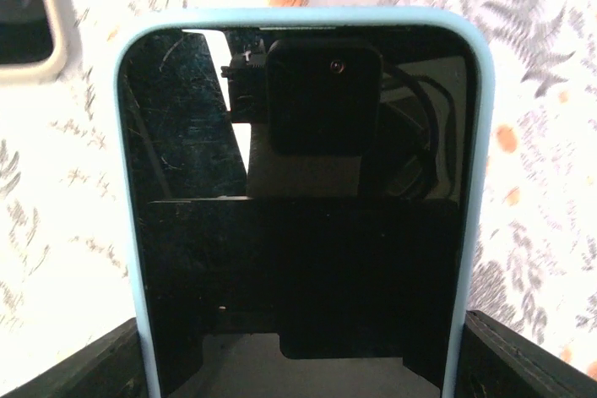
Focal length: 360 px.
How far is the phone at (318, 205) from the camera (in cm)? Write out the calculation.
Physical size ≈ 7.1 cm
Edges: (127, 205), (478, 206)
Apparent size = √((478 - 127)² + (206 - 205)²) = 351 px
Distance from the camera = focal length · physical size / apparent size = 360 · 7.1 / 351 = 7.3 cm
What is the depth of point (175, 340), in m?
0.081
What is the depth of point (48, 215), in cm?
16.3
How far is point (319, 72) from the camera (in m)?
0.067
